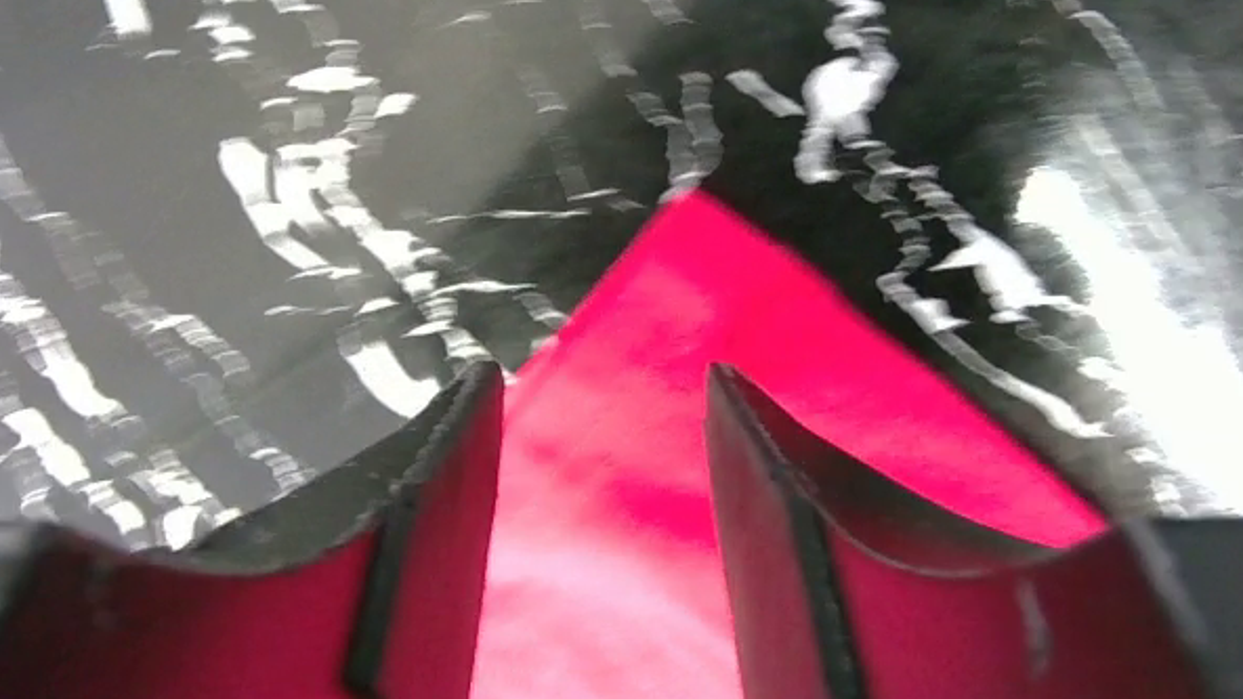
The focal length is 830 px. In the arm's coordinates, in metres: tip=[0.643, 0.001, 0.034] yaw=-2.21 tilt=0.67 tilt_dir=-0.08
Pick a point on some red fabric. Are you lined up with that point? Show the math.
Red fabric: pixel (607, 651)
Going straight down, the gripper lands at: (623, 353)
Gap right in the picture ≈ -0.004 m
Gap up in the picture ≈ -0.075 m
Picture right, in the arm's axes = (cos(yaw), sin(yaw)) = (cos(-2.21), sin(-2.21)) = (-0.597, -0.803)
Picture up, in the arm's axes = (-sin(yaw), cos(yaw)) = (0.803, -0.597)
Move = gap right × picture right + gap up × picture up = -0.004 × (-0.597, -0.803) + (-0.075) × (0.803, -0.597) = (-0.058, 0.048) m
New position = tip + move = (0.643, 0.001) + (-0.058, 0.048) = (0.585, 0.049) m
Length of the move = √((-0.058)² + 0.048²) = 0.075 m
Lined up (within 0.02 m)? 0.075 ≥ 0.02, so no
